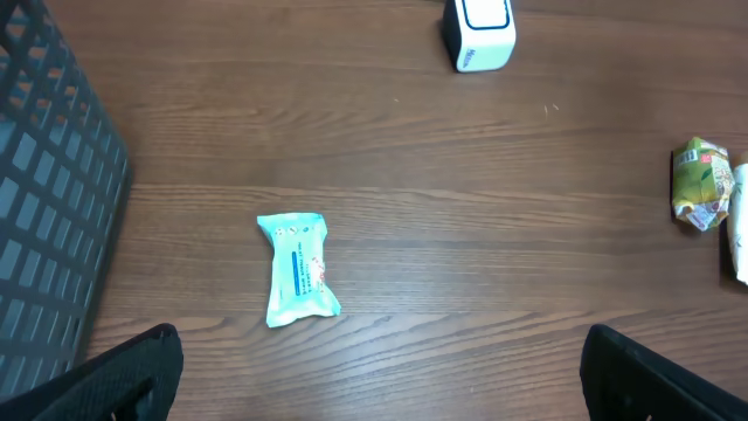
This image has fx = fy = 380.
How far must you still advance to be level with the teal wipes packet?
The approach-axis offset between the TCP and the teal wipes packet is 24.6 cm.
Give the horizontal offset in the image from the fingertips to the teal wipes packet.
The sideways correction needed to align the end effector with the teal wipes packet is 7.6 cm to the left.
